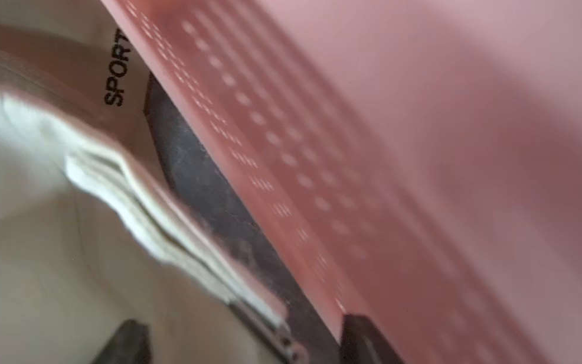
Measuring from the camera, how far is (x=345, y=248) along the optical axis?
0.776 feet

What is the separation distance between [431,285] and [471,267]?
0.022 m

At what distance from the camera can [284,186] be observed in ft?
0.789

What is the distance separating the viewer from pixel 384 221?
0.770 feet

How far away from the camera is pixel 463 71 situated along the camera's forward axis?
0.760ft

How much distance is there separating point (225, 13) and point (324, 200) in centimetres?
12.9

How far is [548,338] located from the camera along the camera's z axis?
0.742 ft

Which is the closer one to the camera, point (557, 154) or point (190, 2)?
point (557, 154)

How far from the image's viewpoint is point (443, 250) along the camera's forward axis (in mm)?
231

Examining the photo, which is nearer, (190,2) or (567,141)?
(567,141)

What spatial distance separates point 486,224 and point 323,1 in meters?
0.149

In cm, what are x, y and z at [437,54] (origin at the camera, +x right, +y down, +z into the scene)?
(8.3, -7.0, 23.4)

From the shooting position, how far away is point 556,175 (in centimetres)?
22.6

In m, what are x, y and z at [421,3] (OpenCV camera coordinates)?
(0.077, -0.100, 0.235)

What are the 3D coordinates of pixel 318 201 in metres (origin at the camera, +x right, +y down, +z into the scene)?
(0.014, 0.009, 0.239)

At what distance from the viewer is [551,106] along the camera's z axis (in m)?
0.226

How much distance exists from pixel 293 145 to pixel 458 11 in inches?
4.70

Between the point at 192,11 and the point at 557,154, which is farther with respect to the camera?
the point at 192,11

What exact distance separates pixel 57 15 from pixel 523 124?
0.261 meters

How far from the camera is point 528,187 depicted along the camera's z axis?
8.95 inches

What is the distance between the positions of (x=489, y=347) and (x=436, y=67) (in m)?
0.138
